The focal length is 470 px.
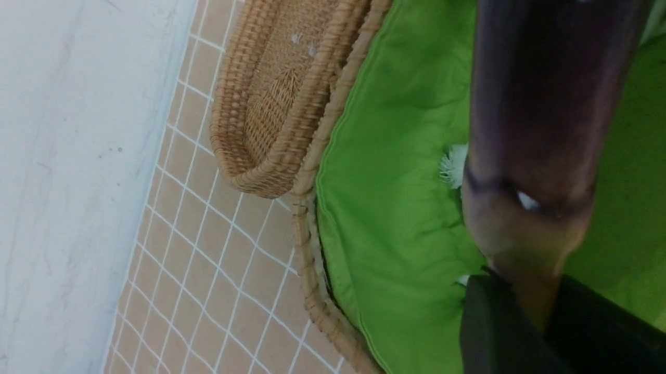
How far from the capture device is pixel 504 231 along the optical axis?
10.9 cm

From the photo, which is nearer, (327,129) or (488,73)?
(488,73)

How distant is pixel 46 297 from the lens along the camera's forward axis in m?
0.51

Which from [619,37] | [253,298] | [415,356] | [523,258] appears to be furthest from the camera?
[253,298]

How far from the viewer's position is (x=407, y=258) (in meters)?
0.24

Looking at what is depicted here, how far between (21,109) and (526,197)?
447 mm

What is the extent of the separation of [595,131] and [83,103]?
463 mm

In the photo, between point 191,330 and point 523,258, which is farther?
point 191,330

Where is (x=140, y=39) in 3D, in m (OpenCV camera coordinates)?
(-0.192, -0.150, 0.463)

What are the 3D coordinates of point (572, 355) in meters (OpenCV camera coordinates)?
(0.048, 0.033, 0.096)

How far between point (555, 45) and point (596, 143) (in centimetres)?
2.2

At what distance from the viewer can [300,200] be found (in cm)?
24.5

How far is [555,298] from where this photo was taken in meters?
0.10

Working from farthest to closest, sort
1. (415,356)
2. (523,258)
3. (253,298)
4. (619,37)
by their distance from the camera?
(253,298)
(415,356)
(523,258)
(619,37)

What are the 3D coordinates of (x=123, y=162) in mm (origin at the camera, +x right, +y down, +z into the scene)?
(-227, -32, 503)

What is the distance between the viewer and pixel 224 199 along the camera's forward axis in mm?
489

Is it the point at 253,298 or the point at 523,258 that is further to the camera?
the point at 253,298

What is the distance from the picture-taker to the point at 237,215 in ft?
1.56

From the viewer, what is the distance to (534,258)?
0.355 feet

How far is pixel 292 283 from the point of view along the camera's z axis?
16.65 inches

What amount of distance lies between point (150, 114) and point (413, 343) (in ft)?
1.31

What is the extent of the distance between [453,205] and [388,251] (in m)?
0.05

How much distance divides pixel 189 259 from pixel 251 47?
24.8cm
